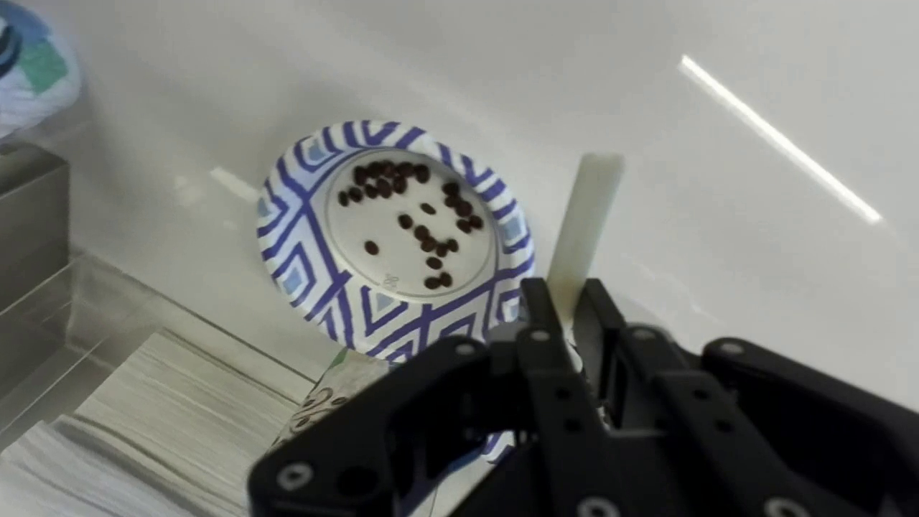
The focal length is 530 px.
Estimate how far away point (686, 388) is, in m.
0.10
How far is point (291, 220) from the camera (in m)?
0.29
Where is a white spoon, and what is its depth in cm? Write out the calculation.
Location: (584, 222)
Opposite edges: (559, 232), (597, 245)
Span in pixels = sqrt((597 - 559)**2 + (245 - 232)**2) = 40 px
True span ~ 1.2 cm
Distance from the camera = focal length * true span / span in pixels = 530 * 1.2 / 40 = 15.9 cm
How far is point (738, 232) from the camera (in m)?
0.27
